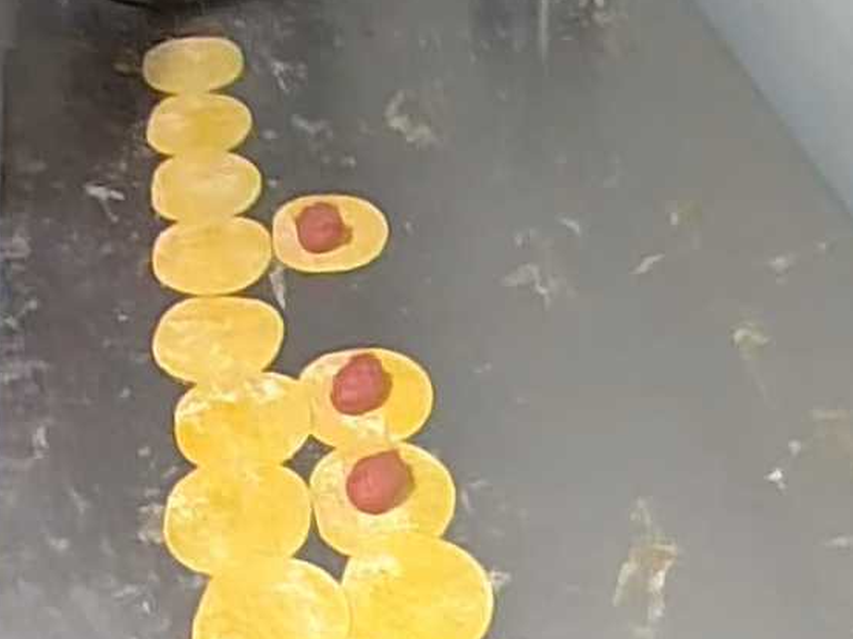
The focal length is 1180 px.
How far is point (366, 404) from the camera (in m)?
0.730
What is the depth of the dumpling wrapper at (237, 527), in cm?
68.8
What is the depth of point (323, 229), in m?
0.847
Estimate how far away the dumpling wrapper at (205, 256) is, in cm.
84.6
